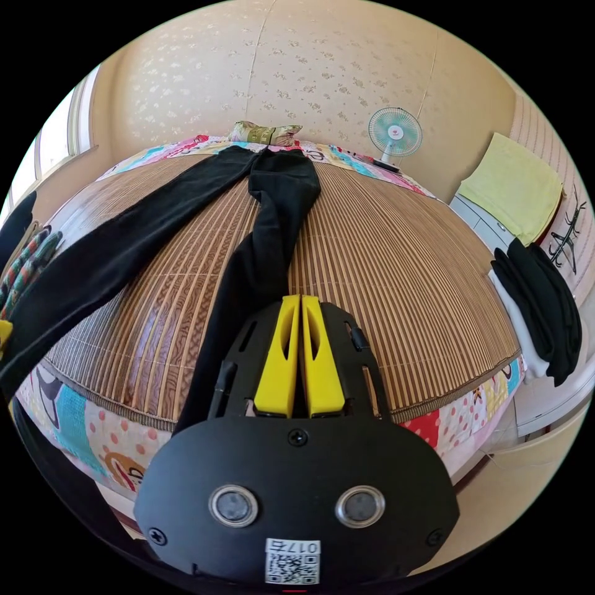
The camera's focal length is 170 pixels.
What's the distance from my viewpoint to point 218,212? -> 29.5 cm.
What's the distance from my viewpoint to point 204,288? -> 18.9 cm.
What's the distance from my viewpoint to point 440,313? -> 23.1 cm.
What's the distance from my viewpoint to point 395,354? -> 17.6 cm.
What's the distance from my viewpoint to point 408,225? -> 39.9 cm.
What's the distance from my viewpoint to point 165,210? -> 27.8 cm.
